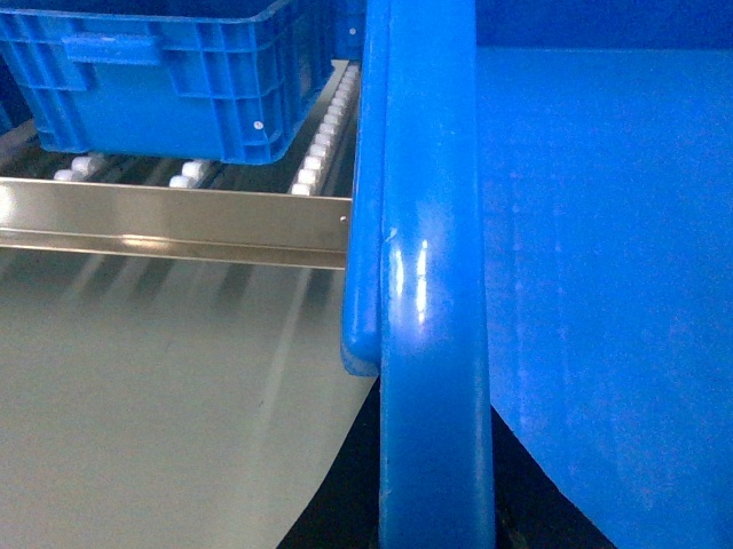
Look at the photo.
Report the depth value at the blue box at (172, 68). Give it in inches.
About 20.5 inches.
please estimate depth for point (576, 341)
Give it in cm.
About 22.6 centimetres.
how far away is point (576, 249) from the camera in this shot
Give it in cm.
About 24.1 centimetres.
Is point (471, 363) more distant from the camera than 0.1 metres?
No.
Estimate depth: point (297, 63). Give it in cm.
About 62.8 centimetres.
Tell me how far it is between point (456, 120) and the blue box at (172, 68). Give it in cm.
About 55.2 centimetres.
